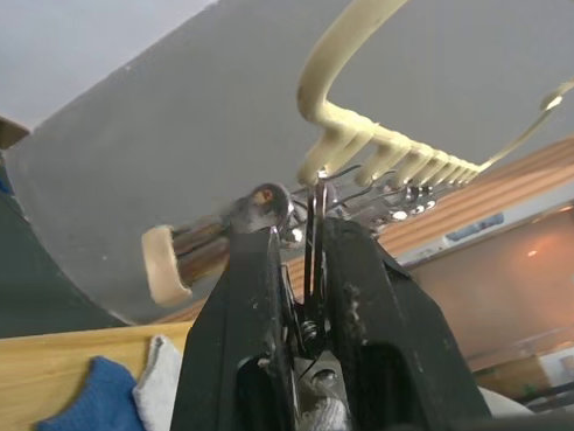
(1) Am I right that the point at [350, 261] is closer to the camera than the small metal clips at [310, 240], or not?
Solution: yes
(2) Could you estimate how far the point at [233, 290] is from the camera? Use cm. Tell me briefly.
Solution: From where the picture was taken, the point at [233, 290] is about 7.7 centimeters away.
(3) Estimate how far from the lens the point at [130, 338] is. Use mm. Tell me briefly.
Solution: The point at [130, 338] has a depth from the camera of 353 millimeters.
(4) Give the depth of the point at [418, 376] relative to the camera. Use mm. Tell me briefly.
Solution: From where the picture was taken, the point at [418, 376] is about 61 millimeters away.
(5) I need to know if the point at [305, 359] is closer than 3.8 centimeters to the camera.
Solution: no
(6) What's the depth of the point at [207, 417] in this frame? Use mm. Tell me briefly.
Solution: From the lens, the point at [207, 417] is about 61 millimeters away.
